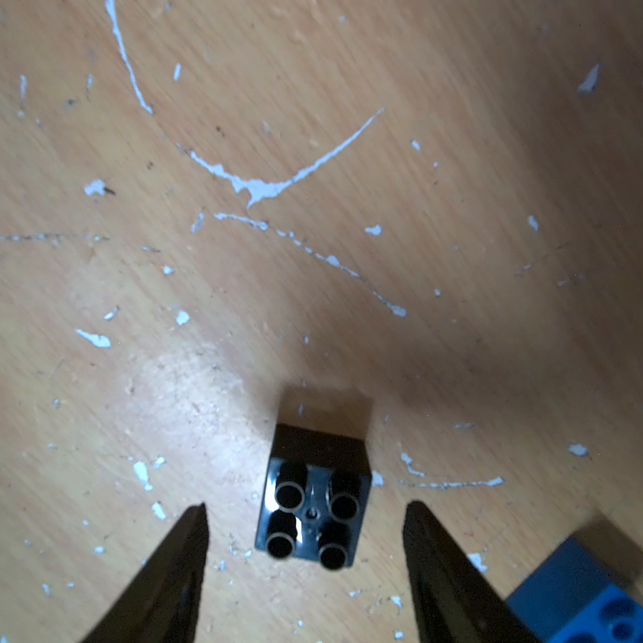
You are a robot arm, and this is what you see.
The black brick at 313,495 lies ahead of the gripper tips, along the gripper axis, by 1.1 cm.
